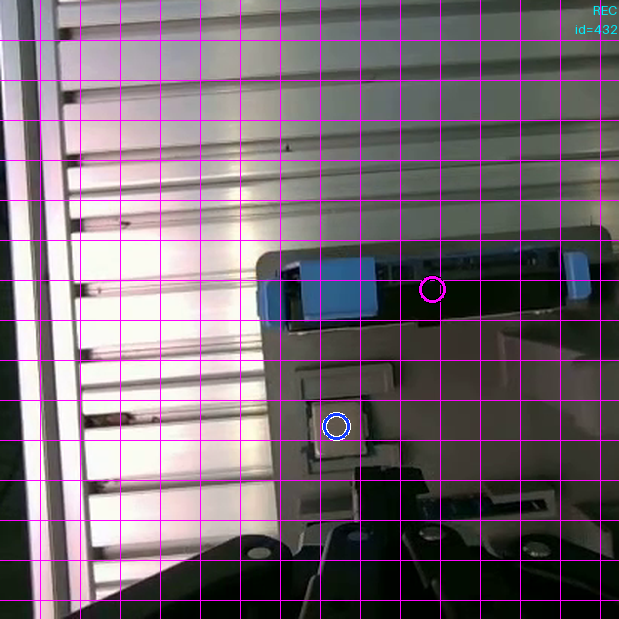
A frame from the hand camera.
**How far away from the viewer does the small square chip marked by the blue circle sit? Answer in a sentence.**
Its depth is about 347 mm.

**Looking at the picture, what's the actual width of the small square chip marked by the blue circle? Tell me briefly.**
Close to 33 mm.

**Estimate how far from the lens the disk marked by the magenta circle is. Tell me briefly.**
About 213 mm.

